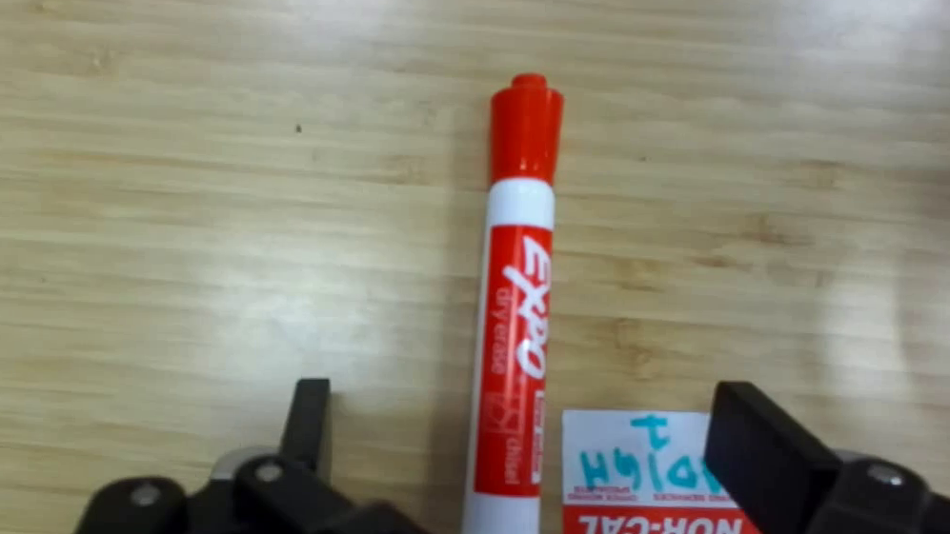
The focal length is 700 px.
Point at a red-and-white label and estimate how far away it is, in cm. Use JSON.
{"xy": [518, 267], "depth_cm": 16.0}
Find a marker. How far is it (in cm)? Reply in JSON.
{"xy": [501, 515], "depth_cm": 15.3}
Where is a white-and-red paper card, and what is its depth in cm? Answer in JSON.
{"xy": [649, 508], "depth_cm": 17.4}
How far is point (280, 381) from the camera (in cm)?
17.7
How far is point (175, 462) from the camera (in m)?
0.17
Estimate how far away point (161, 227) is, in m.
0.18
